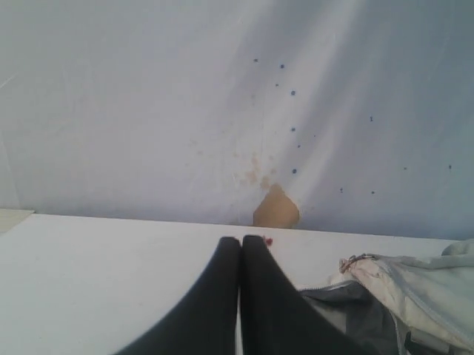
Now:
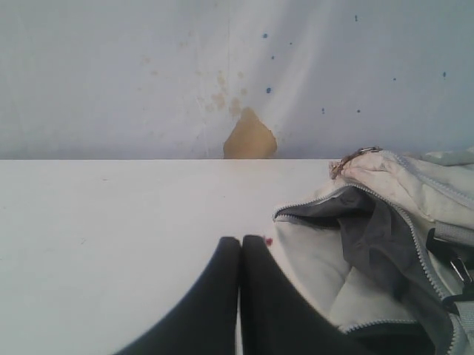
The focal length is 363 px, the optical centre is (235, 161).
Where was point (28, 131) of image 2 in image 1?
[93, 192]
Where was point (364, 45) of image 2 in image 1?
[378, 140]
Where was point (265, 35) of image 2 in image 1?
[293, 129]
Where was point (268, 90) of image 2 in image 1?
[294, 171]
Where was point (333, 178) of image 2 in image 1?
[342, 272]
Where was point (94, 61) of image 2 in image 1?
[152, 141]
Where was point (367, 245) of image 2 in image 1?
[363, 337]
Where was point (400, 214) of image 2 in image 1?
[390, 313]
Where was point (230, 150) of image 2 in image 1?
[259, 217]
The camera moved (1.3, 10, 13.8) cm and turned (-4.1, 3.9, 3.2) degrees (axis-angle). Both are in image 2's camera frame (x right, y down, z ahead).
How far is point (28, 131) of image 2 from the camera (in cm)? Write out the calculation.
Same point in image 1: (93, 192)
Lens distortion: small
Corrected for the turn = (93, 192) rotated by (4.1, -3.9, -3.2) degrees = (66, 175)
Parallax in y = 175 − 131 = 44 px
Pixels from centre = 175 − 161 = 14 px
Depth = (focal length × move down − pixels from centre × move ahead) ÷ parallax = (363 × 10 − 14 × 13.8) ÷ 44 = (3630 − 193.2) ÷ 44 = 3436.8 ÷ 44 = 78.1 cm
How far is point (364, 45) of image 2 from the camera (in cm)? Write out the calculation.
Same point in image 1: (378, 140)
Lens distortion: small
Corrected for the turn = (378, 140) rotated by (4.1, -3.9, -3.2) degrees = (349, 107)
Parallax in y = 107 − 45 = 62 px
Pixels from centre = 107 − 161 = -54 px
Depth = (focal length × move down − pixels from centre × move ahead) ÷ parallax = (363 × 10 − (-54) × 13.8) ÷ 62 = (3630 − (-745.2)) ÷ 62 = 4375.2 ÷ 62 = 70.6 cm
